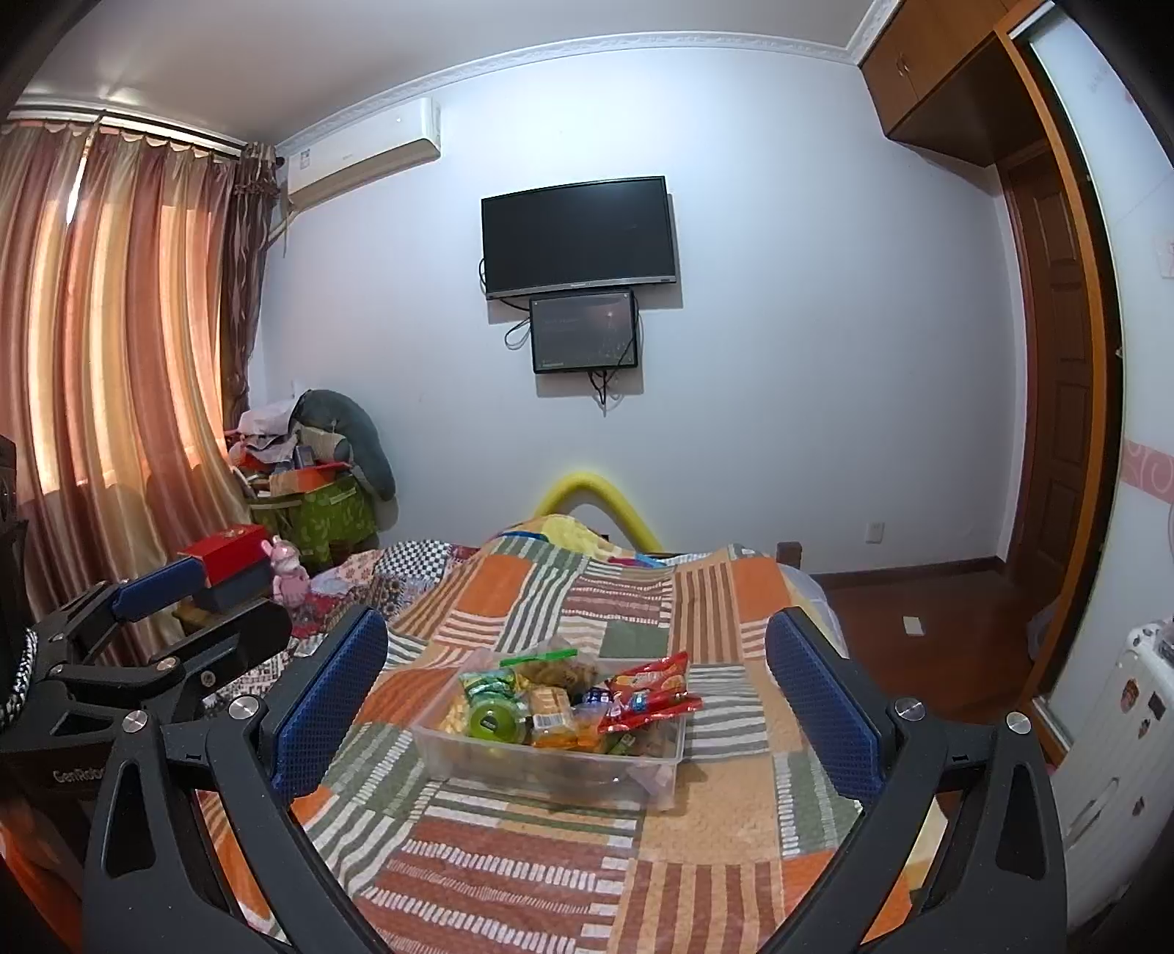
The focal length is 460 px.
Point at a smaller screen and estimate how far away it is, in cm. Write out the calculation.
Pixel: (582, 330)
Edges: (529, 334), (638, 331)
Span in pixels = sqrt((638 - 529)^2 + (334 - 331)^2) = 109 px
Real span: about 40.3 cm
Distance = focal length * real span / span in pixels = 460 * 40.3 / 109 = 170.1 cm
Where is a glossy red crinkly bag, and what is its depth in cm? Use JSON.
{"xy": [650, 682], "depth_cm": 40.3}
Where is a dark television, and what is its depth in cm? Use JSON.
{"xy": [579, 239], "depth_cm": 151.3}
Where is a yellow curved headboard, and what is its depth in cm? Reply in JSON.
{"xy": [587, 487], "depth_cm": 180.6}
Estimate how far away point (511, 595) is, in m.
0.884
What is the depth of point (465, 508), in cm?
194.5
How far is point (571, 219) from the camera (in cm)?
149.5
